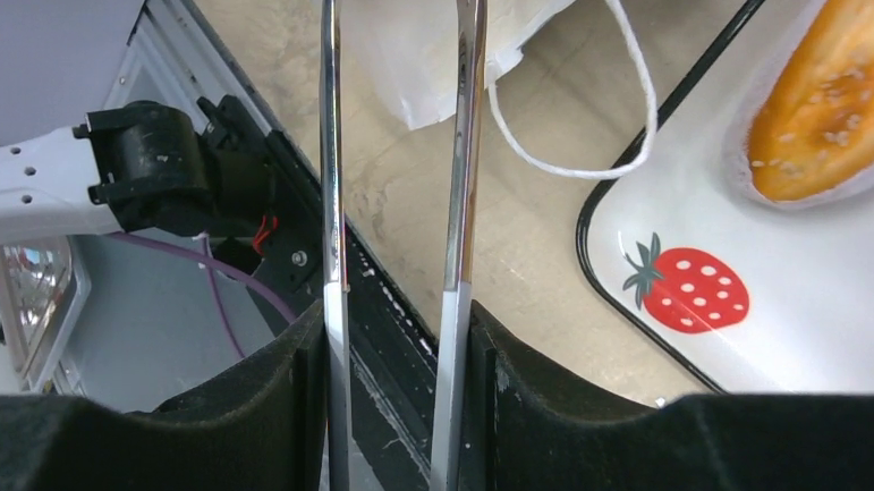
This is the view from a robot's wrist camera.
Which way do we move the bun at (812, 127) to line it up with the gripper, right or left in the photo? Answer: left
The strawberry-print tray at (738, 278) right or left of gripper? Answer: right
When the bun at (812, 127) is moved to the strawberry-print tray at (738, 278), is the motion up or down in the image? Answer: down
